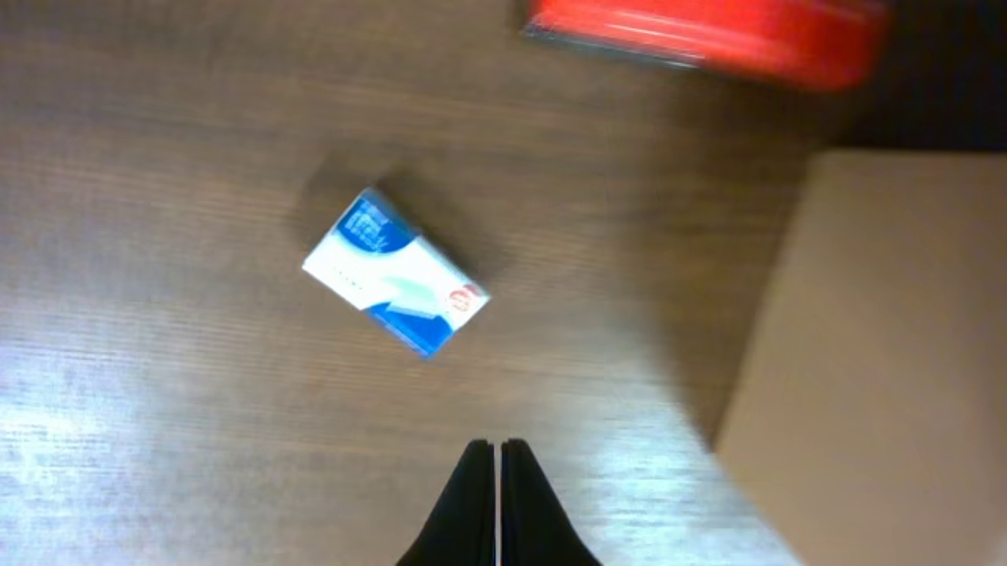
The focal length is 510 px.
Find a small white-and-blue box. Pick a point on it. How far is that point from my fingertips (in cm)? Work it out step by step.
Where the fingertips would meet: at (499, 465), depth ~ 9.5 cm
Small white-and-blue box: at (379, 264), depth ~ 15.9 cm
Forward = object depth - fingertip depth = 15.9 - 9.5 = 6.4 cm
Right of the fingertips ~ -3.8 cm
Down from the fingertips ~ -4.0 cm
Total distance = sqrt(forward**2 + right**2 + down**2) = sqrt(6.4**2 + (-3.8)**2 + (-4.0)**2) = 8.4 cm
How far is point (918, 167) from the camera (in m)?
0.15
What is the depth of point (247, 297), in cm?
17.2
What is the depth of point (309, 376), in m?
0.18
